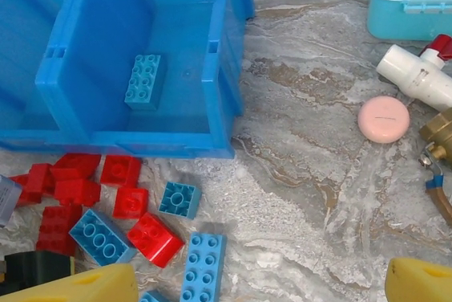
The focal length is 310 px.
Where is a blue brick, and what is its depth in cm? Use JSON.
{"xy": [97, 234], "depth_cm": 30.7}
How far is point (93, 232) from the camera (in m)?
0.318
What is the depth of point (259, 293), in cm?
29.2
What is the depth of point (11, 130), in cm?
32.6
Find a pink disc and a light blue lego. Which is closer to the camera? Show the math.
Pink disc: at (383, 116), depth ≈ 30.8 cm
Light blue lego: at (143, 94), depth ≈ 35.5 cm
Comparison: 30.8 < 35.5
Answer: pink disc
